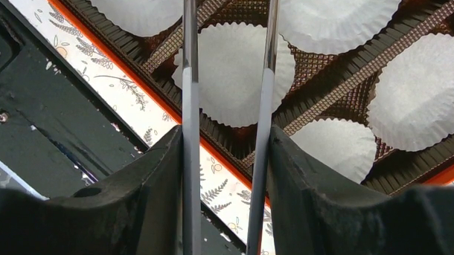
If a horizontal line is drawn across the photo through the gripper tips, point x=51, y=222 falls below it.
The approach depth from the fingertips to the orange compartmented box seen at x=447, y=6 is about 3.5 inches.
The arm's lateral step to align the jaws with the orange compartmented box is 5.5 inches to the right.
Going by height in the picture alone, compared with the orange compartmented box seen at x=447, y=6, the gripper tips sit lower.
